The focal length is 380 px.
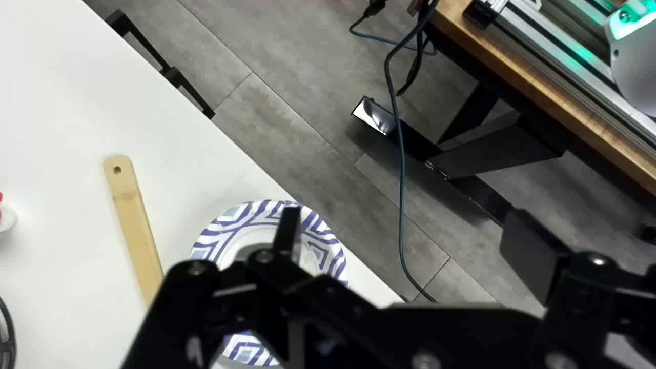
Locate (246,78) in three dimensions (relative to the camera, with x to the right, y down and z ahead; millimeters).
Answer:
(-282, -360, 1261)

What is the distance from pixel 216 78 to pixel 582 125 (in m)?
1.072

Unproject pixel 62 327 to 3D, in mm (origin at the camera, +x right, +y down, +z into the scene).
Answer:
(-257, 135, 361)

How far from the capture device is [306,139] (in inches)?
49.68

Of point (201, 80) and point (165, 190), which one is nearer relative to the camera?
point (165, 190)

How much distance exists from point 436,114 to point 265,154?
607 millimetres

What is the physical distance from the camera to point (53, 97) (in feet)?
1.229

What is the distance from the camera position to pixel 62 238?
366 millimetres

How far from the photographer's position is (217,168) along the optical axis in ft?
1.260

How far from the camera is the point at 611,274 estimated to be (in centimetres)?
10.8

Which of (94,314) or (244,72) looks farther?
(244,72)

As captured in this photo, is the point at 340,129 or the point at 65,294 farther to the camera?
the point at 340,129

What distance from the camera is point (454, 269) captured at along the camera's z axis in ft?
4.217

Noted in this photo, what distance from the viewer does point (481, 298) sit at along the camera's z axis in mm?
1290

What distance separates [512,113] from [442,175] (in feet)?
1.560

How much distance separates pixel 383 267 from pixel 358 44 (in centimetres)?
76.8

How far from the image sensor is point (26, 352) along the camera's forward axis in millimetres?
357

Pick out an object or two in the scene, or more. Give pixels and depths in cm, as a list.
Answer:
- patterned paper bowl (328, 250): 36.0 cm
- wooden spatula (134, 225): 36.8 cm
